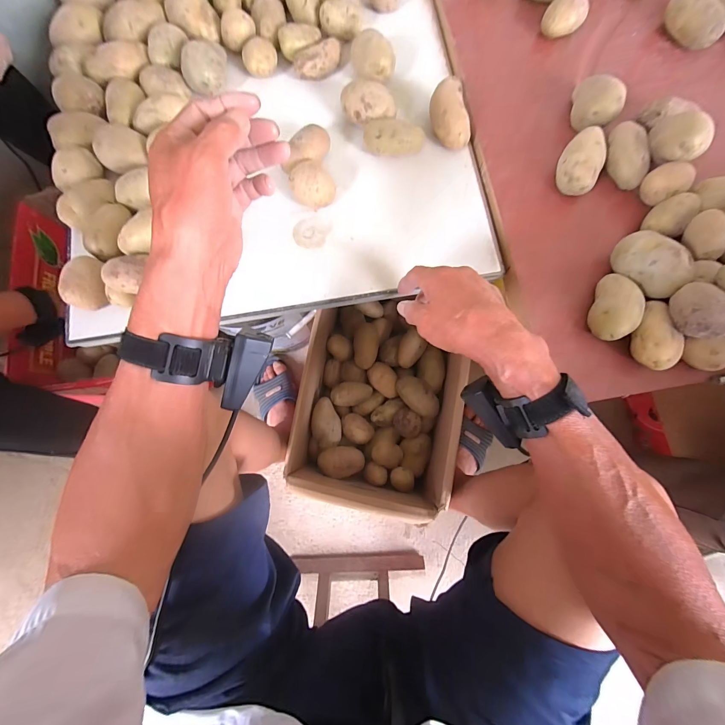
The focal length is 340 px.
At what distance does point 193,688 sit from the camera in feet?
1.03

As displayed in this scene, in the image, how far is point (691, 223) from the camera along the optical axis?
1.324ft

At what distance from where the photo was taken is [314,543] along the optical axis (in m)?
0.77

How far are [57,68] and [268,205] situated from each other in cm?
36.3

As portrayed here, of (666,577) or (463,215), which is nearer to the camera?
(666,577)

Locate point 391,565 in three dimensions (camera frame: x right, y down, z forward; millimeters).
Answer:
(63, 435, 717)

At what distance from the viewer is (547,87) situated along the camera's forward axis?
1.612ft

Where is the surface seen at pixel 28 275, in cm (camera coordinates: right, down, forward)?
(-67.4, -17.6, 67.7)

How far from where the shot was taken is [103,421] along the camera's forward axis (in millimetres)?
243

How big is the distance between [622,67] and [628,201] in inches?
8.85

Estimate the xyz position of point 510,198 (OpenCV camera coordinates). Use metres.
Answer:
(0.210, -0.233, 0.475)

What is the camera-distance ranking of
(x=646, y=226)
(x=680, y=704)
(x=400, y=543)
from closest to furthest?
(x=680, y=704) < (x=646, y=226) < (x=400, y=543)

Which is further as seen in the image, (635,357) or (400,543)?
(400,543)

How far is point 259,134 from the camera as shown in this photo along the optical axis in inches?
11.13

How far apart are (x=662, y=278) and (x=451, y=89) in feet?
1.17

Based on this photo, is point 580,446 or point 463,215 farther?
point 463,215

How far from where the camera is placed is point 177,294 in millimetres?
236

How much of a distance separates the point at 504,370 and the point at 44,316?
71.1 cm

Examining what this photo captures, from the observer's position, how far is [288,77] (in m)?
0.52

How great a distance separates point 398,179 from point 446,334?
30.8cm

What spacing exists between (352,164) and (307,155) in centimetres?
6.6

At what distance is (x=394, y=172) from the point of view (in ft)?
1.60

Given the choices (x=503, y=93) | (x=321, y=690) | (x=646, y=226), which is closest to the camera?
(x=321, y=690)
